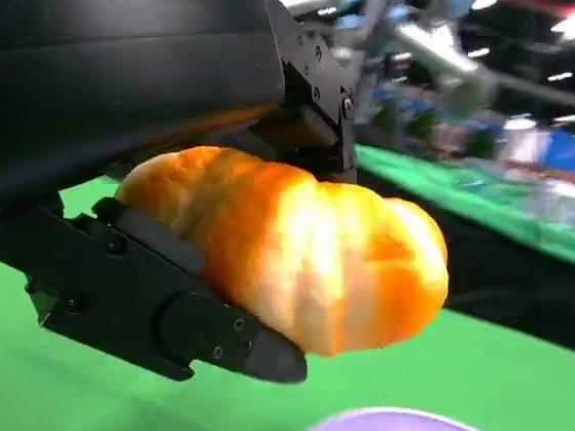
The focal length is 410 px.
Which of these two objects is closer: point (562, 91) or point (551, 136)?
point (551, 136)

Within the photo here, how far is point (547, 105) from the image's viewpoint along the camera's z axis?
9.599 feet

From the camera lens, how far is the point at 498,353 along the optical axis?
0.38 m

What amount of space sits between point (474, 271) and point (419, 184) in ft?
0.65

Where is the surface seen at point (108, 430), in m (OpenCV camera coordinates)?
(-0.084, 0.102, 0.189)

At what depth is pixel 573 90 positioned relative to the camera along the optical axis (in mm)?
2873

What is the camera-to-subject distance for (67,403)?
0.648 ft

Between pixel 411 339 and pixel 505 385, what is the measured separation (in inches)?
3.15

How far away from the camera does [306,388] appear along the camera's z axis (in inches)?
10.12

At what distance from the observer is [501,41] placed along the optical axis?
9.472 ft

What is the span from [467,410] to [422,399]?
0.111 feet

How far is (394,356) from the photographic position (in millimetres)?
323

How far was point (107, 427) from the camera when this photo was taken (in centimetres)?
19.1

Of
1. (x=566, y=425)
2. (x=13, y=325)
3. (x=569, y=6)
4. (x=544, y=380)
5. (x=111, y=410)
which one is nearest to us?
(x=111, y=410)

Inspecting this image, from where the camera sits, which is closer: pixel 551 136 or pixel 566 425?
pixel 566 425

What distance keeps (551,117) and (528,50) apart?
0.52 meters

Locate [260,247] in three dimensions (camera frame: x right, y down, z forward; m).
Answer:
(-0.007, 0.008, 0.103)
